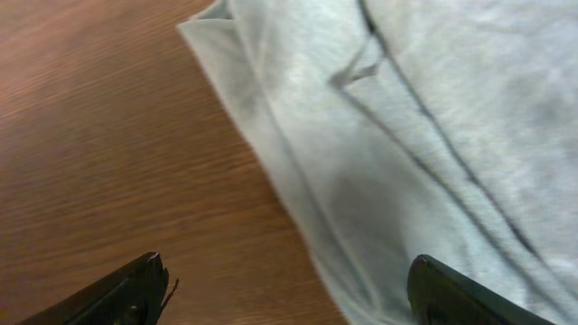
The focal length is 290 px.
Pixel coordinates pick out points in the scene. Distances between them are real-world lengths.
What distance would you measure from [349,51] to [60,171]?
0.164 m

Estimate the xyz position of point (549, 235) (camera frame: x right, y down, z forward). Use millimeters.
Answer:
(80, 22, 88)

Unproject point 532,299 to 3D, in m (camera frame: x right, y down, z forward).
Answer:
(0.077, 0.043, 0.090)

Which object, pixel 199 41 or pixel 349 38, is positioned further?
pixel 199 41

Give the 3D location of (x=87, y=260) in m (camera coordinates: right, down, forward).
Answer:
(-0.098, 0.049, 0.143)

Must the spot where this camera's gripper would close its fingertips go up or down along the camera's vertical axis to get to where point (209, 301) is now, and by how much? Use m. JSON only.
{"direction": "down", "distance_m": 0.025}

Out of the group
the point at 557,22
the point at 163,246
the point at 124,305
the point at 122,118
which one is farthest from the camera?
the point at 122,118

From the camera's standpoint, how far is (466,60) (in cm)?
10.2

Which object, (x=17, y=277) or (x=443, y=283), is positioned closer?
(x=443, y=283)

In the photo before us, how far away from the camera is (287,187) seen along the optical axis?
12.2 cm

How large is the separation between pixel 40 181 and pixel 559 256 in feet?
0.764

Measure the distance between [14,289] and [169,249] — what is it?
0.092 metres

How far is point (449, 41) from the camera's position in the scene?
104 millimetres

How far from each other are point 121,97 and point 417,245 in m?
0.162

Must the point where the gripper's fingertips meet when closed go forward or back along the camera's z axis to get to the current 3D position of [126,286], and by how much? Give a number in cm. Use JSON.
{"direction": "back", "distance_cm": 2.2}

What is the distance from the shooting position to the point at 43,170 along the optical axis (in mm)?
163

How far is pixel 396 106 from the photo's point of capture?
4.34 inches

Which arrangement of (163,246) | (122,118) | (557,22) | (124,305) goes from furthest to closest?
(122,118)
(163,246)
(557,22)
(124,305)

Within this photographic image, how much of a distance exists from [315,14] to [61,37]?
0.546 ft

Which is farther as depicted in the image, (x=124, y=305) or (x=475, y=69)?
(x=475, y=69)

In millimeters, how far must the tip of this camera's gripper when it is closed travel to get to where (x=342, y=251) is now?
29

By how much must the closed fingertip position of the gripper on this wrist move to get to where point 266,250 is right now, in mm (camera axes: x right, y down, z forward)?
(-8, 2, 28)

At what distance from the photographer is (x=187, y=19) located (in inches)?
6.32

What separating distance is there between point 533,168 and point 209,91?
5.30 inches

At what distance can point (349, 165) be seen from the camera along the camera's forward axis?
0.378 ft

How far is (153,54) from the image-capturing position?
0.161 m

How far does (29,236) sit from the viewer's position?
156 mm
